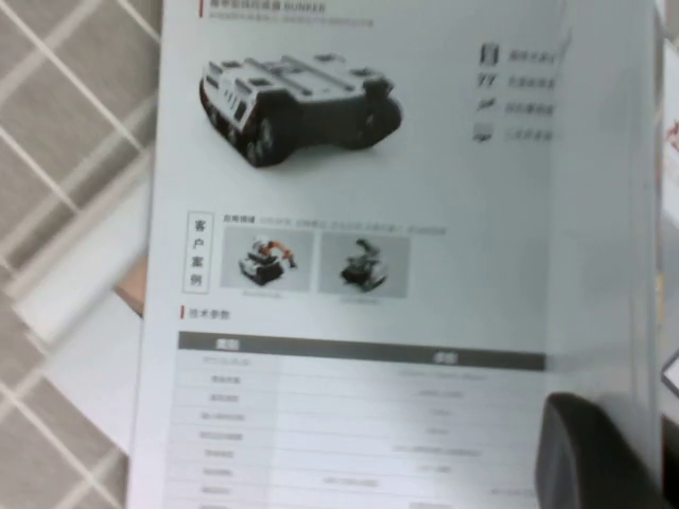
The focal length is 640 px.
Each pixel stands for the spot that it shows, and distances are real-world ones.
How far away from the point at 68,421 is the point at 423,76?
219 millimetres

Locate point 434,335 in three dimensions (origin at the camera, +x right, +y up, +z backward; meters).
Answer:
(0.039, -0.027, -0.262)

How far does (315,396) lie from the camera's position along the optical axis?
0.263 metres

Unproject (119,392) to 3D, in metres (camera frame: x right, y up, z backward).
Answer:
(-0.091, -0.052, -0.270)

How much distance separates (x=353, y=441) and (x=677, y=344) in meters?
0.144

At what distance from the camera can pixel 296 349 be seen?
0.262 m

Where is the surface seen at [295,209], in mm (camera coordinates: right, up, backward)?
(-17, 24, -263)

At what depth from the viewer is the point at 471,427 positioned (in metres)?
0.262

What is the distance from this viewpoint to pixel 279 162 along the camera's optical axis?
0.861 ft

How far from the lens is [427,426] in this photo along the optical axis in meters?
0.263

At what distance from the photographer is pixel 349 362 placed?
26.2 cm

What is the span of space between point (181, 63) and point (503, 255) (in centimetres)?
15.4

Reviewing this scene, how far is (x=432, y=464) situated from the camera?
0.263 meters

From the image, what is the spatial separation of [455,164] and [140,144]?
5.51 inches

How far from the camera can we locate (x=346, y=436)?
26.3 cm

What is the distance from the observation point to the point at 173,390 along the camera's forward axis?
263 millimetres

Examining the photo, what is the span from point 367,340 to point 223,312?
0.060 m

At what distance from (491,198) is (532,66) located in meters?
0.056
